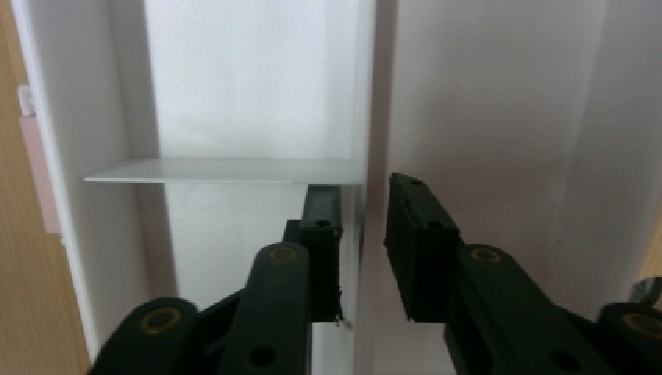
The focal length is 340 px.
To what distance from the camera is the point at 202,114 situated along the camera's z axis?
10.9cm

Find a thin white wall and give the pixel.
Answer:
(364, 102)

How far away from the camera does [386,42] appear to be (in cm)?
10.4

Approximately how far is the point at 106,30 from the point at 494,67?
0.12 metres

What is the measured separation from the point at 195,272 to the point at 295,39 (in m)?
0.09

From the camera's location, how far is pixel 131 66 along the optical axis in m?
0.10

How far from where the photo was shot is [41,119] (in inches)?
3.18

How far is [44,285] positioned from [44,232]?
0.04 metres

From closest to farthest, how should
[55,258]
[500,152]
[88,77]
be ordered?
[88,77] → [500,152] → [55,258]

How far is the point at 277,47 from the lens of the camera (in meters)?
0.10

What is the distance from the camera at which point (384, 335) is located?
134 millimetres

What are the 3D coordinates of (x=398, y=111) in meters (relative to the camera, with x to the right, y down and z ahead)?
(0.022, -0.025, 0.110)

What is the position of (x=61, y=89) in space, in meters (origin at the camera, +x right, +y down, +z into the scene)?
(-0.067, -0.024, 0.084)

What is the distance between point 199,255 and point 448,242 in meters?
0.09

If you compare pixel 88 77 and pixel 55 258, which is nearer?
pixel 88 77

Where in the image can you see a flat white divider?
(225, 171)

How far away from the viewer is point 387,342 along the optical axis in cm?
13.5

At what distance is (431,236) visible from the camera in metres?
0.07

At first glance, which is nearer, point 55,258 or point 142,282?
point 142,282
